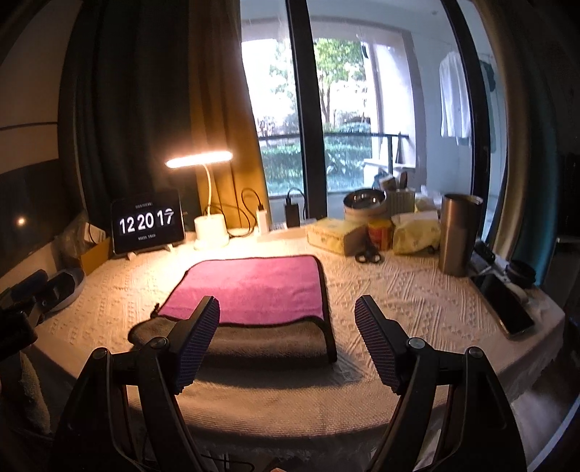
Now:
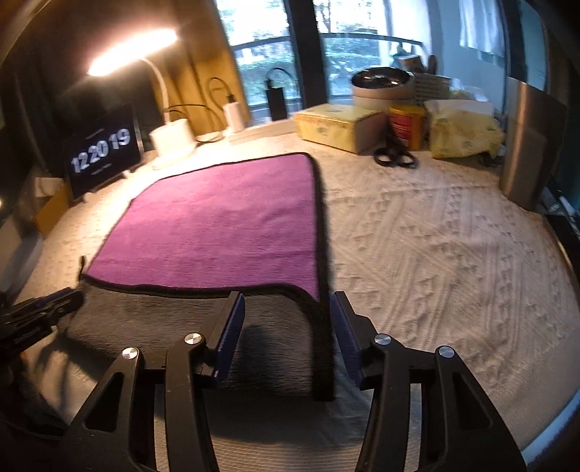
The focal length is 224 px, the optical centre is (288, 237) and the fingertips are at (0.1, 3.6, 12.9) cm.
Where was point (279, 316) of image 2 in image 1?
[308, 330]
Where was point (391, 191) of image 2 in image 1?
[363, 278]
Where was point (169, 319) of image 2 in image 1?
[248, 337]
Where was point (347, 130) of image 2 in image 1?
[339, 241]
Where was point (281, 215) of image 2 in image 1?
[302, 292]
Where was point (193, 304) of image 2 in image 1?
[261, 330]
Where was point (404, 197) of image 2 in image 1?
[370, 281]
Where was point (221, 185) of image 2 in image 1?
[260, 272]
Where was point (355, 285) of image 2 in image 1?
[342, 322]
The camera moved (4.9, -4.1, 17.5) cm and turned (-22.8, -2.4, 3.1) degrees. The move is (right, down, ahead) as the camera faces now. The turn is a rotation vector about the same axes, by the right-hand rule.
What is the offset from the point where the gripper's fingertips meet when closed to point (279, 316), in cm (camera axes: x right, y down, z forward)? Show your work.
Match in image 1: (308, 330)
Lens distortion: too large to triangulate
Depth by eye ≈ 12.4 cm
Right of the camera ≈ -0.5 cm
Down from the camera ≈ 4.6 cm
From the fingertips = (right, down, depth) − fingertips = (-0.5, 4.6, 12.4) − (0.1, 3.6, 12.9) = (-0.6, 1.0, -0.5) cm
Would closing now pinch that exact spot? yes
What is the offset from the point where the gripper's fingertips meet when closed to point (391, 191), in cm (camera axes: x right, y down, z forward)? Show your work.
Match in image 1: (363, 278)
Lens distortion: too large to triangulate
Depth by eye ≈ 22.1 cm
Right of the camera ≈ 11.3 cm
Down from the camera ≈ -5.0 cm
From the fingertips = (right, down, depth) − fingertips = (11.3, -5.0, 22.1) − (0.1, 3.6, 12.9) = (11.2, -8.6, 9.2) cm
Would closing now pinch that exact spot? no
